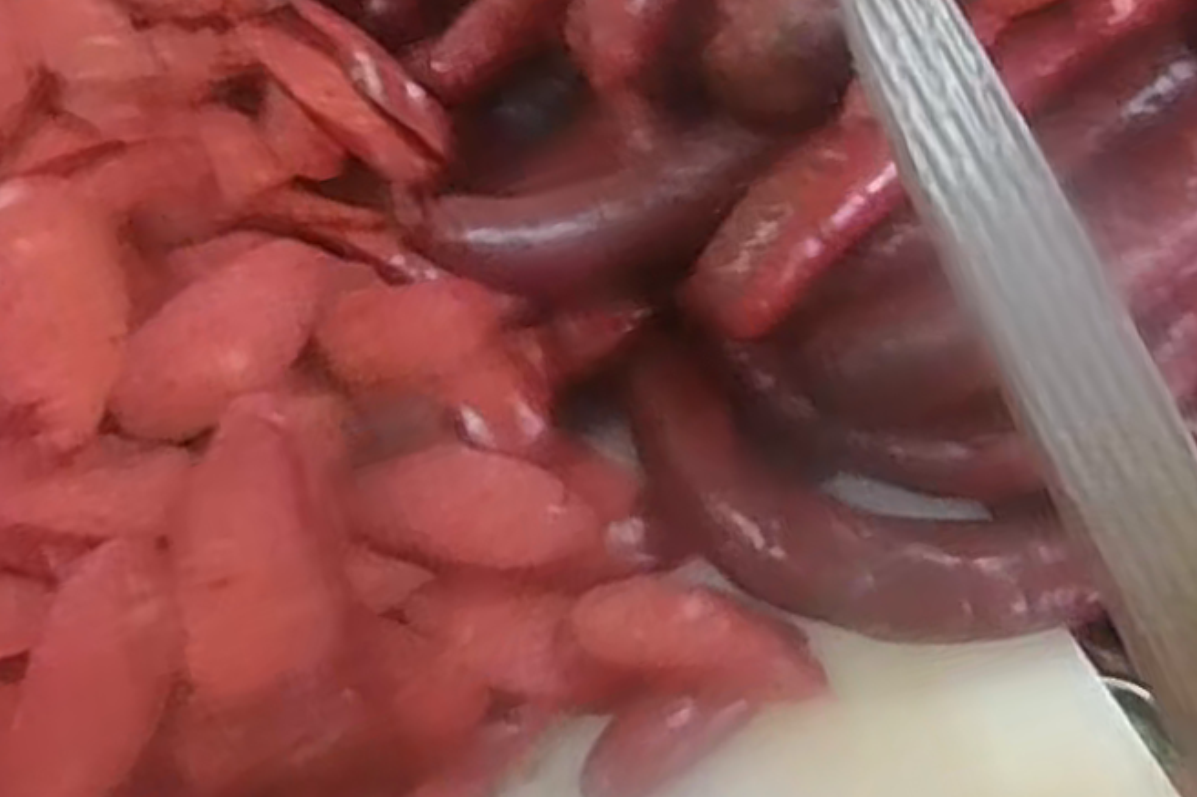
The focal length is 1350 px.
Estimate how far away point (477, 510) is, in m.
0.459
